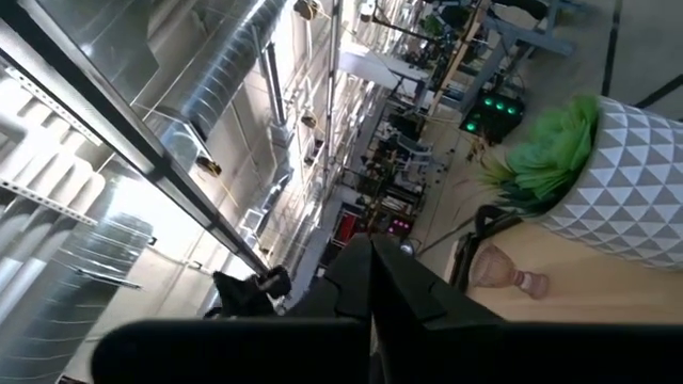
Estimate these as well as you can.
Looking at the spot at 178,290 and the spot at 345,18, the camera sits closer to the spot at 178,290.
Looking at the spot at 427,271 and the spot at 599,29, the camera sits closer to the spot at 427,271.
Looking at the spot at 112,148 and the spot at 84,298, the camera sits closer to the spot at 112,148.
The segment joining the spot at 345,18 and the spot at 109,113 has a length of 11.1 ft.
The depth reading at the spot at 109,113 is 5.1 ft.
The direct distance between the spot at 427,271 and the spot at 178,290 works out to 12.5 ft.
